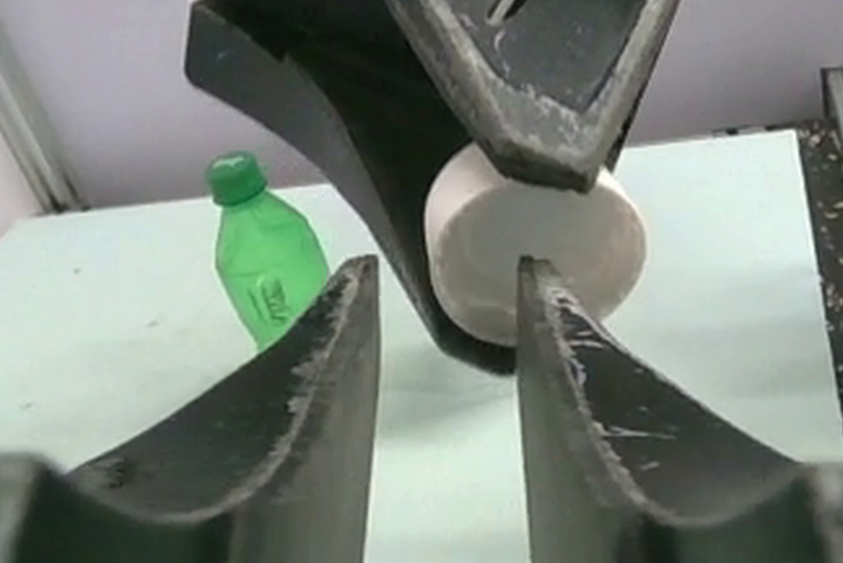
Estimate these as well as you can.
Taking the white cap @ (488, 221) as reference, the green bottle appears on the left side in the photo.
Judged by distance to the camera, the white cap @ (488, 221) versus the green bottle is closer.
